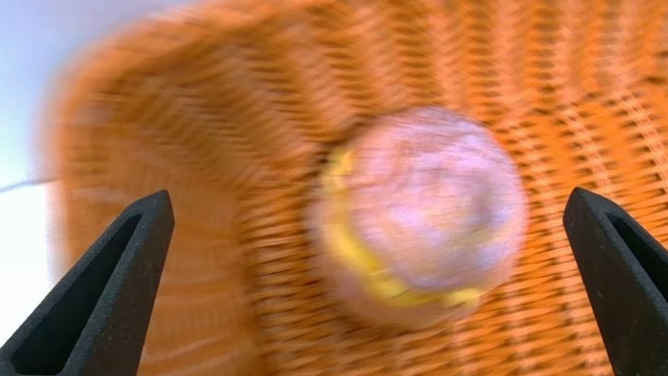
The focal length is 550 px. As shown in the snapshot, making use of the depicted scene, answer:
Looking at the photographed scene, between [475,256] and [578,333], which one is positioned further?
[578,333]

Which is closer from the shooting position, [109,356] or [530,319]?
[109,356]

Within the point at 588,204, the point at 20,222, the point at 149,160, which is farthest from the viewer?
the point at 20,222

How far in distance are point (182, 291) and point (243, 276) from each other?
3.9cm

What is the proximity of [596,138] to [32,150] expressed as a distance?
246 millimetres

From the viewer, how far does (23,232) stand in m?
0.271

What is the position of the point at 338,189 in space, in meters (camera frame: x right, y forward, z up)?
(0.001, 0.190, -0.001)

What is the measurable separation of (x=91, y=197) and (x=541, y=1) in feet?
0.538

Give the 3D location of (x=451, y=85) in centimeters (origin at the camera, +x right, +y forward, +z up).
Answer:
(4.6, 22.1, 4.0)

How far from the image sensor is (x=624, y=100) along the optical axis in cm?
23.3

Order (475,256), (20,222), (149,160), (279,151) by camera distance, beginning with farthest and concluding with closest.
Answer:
(20,222), (279,151), (149,160), (475,256)

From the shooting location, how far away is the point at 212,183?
8.80 inches

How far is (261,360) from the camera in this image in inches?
8.57

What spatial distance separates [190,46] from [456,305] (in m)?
0.123

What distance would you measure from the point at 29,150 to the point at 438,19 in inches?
7.34

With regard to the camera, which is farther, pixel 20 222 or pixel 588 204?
pixel 20 222

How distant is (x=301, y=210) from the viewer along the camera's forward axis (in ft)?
0.783

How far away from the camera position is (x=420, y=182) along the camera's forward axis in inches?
6.76

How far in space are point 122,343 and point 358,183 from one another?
10.5 cm

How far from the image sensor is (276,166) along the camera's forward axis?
0.241 m

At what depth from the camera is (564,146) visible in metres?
0.233

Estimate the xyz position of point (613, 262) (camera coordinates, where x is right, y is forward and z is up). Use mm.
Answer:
(52, 101, -14)

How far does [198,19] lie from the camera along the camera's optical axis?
181 mm
